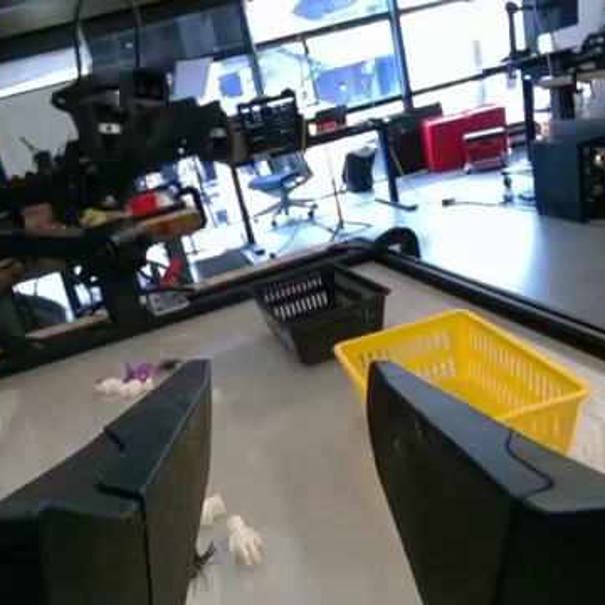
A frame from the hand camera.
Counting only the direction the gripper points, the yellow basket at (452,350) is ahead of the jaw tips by 11.9 inches.
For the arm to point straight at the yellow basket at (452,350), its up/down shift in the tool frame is 5.3 inches down.
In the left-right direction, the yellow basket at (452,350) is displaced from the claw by 5.8 inches right.
